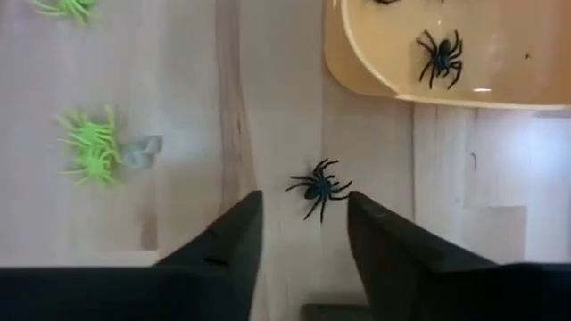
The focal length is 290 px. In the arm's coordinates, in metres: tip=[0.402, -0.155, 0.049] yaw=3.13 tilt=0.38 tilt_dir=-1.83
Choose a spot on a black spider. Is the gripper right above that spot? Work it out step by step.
Black spider: pixel (318, 188)
Going straight down, the gripper lands at: (294, 192)
Offset right in the picture ≈ 0.014 m
Offset up in the picture ≈ 0.001 m
Picture right, in the arm's axes = (cos(yaw), sin(yaw)) = (cos(3.13), sin(3.13)) = (-1.000, 0.012)
Picture up, in the arm's axes = (-sin(yaw), cos(yaw)) = (-0.012, -1.000)
Move = offset right × picture right + offset up × picture up = 0.014 × (-1.000, 0.012) + 0.001 × (-0.012, -1.000) = (-0.014, -0.001) m
New position = tip + move = (0.402, -0.155) + (-0.014, -0.001) = (0.388, -0.156) m
Length of the move = √((-0.014)² + (-0.001)²) = 0.014 m
Lined up (within 0.02 m)? 0.014 < 0.02, so yes
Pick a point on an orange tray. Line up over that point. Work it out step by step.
Orange tray: pixel (358, 61)
Going straight down, the gripper lands at: (294, 192)
Offset right in the picture ≈ 0.015 m
Offset up in the picture ≈ 0.052 m
Picture right, in the arm's axes = (cos(yaw), sin(yaw)) = (cos(3.13), sin(3.13)) = (-1.000, 0.012)
Picture up, in the arm's axes = (-sin(yaw), cos(yaw)) = (-0.012, -1.000)
Move = offset right × picture right + offset up × picture up = 0.015 × (-1.000, 0.012) + 0.052 × (-0.012, -1.000) = (-0.016, -0.052) m
New position = tip + move = (0.402, -0.155) + (-0.016, -0.052) = (0.386, -0.207) m
Length of the move = √((-0.016)² + (-0.052)²) = 0.054 m
Lined up before moving (within 0.02 m)? 0.054 ≥ 0.02, so no
